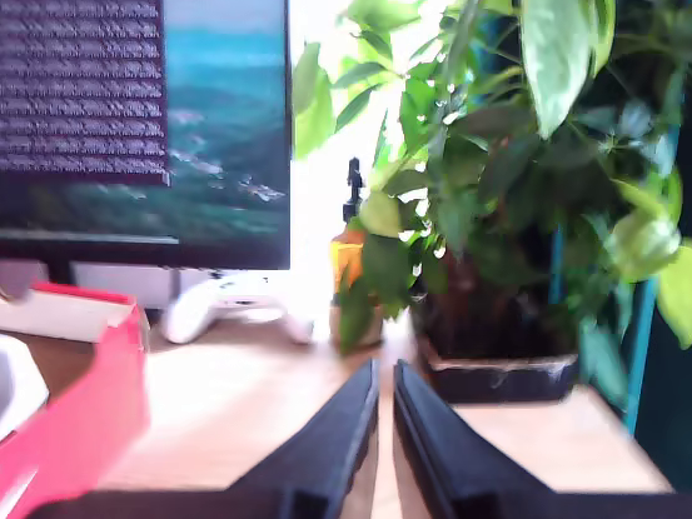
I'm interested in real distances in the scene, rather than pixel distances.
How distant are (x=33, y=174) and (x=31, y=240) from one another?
57 mm

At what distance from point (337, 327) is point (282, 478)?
489 mm

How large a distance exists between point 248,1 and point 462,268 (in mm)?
274

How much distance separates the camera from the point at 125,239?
0.494 metres

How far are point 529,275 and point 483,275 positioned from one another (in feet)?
0.123

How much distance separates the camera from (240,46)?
0.445 m

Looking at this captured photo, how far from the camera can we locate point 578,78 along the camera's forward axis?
34.1 cm

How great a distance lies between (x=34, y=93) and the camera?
48.2cm

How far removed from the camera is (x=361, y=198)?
526 mm

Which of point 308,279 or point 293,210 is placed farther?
point 308,279

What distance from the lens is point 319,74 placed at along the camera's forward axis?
459 mm

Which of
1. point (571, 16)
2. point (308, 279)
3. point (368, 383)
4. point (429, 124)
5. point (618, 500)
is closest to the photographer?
point (618, 500)

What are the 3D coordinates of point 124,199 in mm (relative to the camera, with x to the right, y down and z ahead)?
(-184, -50, 487)

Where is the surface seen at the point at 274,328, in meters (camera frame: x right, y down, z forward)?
(-0.078, 0.076, 0.629)

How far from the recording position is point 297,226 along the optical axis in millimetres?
474

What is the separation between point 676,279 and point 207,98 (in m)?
0.373

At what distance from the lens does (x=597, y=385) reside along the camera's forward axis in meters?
0.511

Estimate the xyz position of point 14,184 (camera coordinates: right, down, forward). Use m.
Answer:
(-0.281, -0.064, 0.501)

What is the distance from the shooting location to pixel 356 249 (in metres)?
0.519

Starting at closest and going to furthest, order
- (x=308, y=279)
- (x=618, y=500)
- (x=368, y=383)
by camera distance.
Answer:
(x=618, y=500)
(x=368, y=383)
(x=308, y=279)

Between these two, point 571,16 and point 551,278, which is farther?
point 551,278

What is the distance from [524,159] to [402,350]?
0.248 metres
